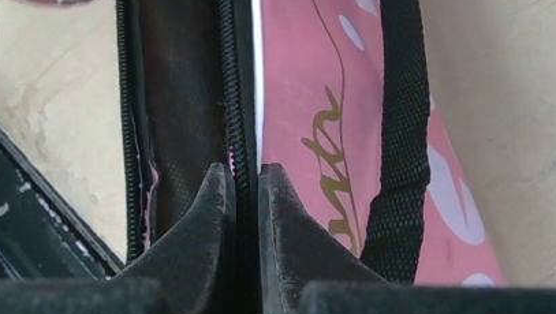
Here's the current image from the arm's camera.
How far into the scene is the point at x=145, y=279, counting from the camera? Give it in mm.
Approx. 80 millimeters.
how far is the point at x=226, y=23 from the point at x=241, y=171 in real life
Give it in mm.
Approx. 42 millimeters.
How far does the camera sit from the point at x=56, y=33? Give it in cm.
Approx. 47.4 centimeters.
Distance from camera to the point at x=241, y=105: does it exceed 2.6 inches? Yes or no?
Yes.
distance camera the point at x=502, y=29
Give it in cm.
Approx. 34.8 centimeters.
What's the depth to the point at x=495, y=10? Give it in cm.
Approx. 34.9 centimeters.
